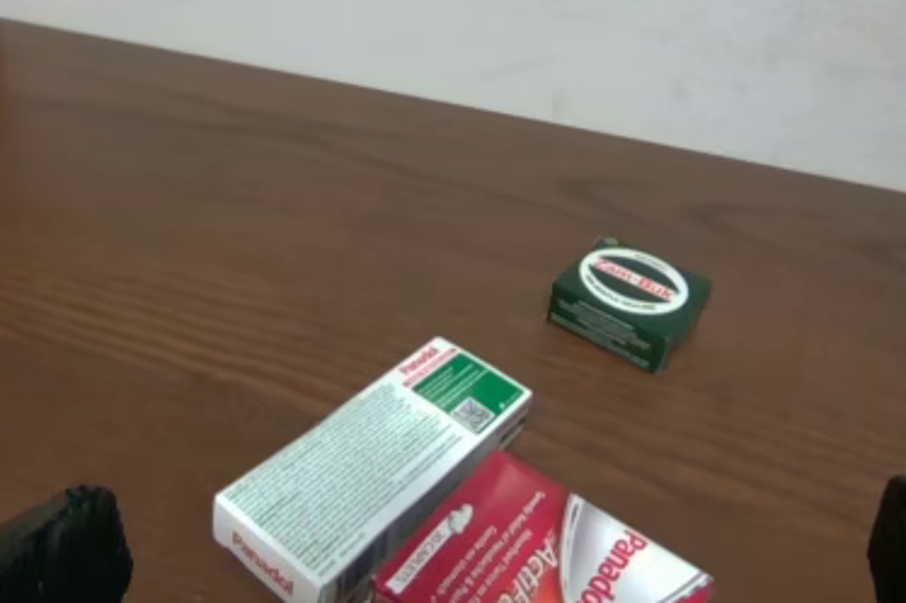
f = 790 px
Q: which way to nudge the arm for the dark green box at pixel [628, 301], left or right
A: right
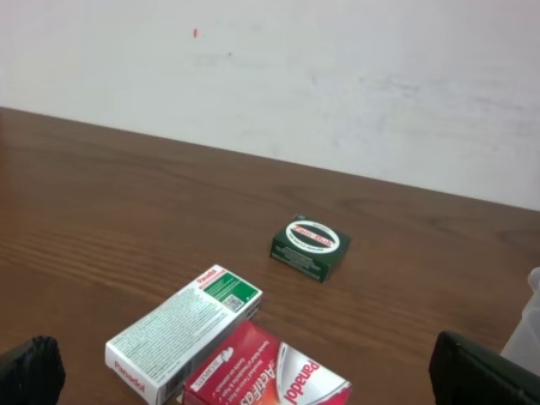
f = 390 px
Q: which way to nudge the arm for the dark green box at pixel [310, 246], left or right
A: right
